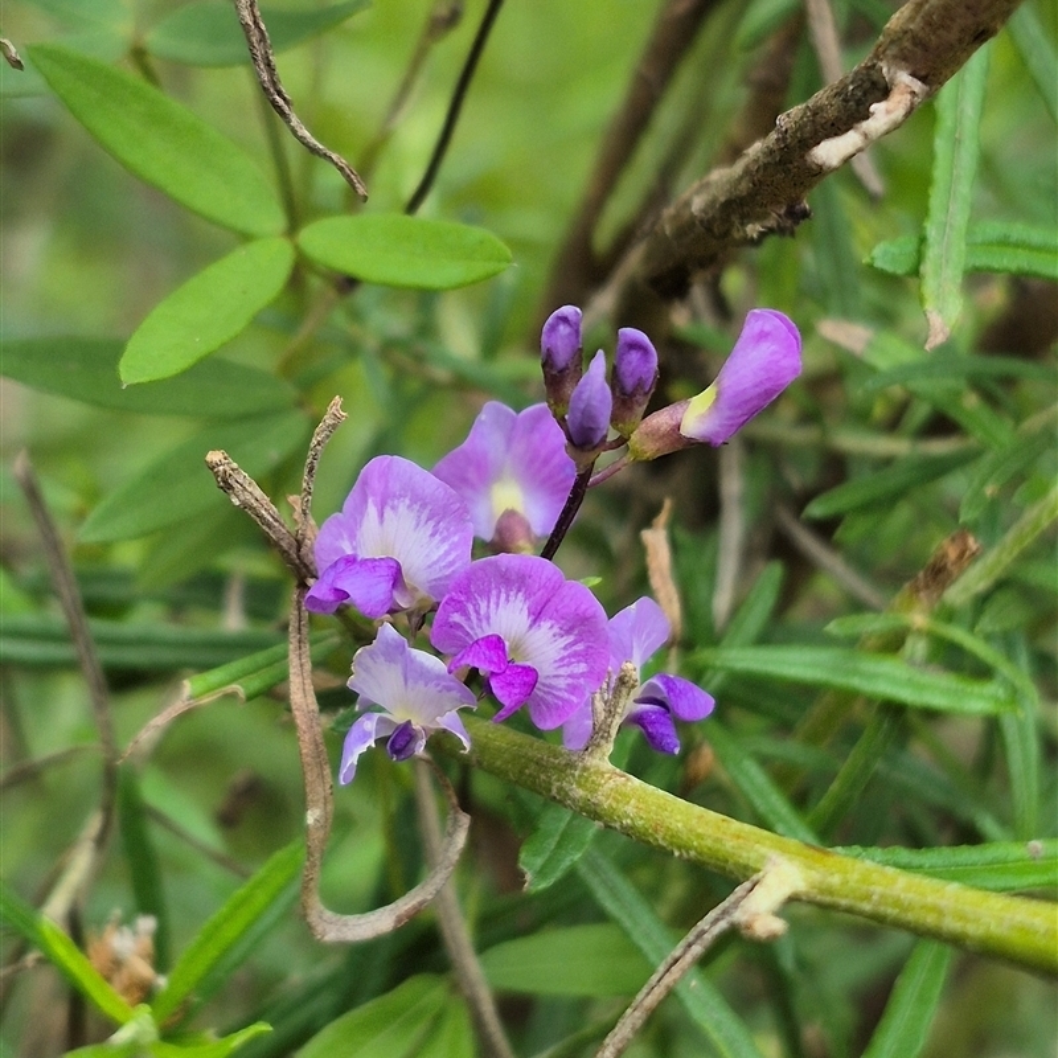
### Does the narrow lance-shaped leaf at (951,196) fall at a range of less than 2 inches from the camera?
no

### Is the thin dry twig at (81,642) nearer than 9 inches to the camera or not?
yes

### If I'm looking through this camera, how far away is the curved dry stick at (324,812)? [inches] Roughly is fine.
4 inches

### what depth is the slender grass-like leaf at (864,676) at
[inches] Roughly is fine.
4 inches

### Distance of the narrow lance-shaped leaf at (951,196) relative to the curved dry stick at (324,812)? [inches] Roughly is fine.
2 inches

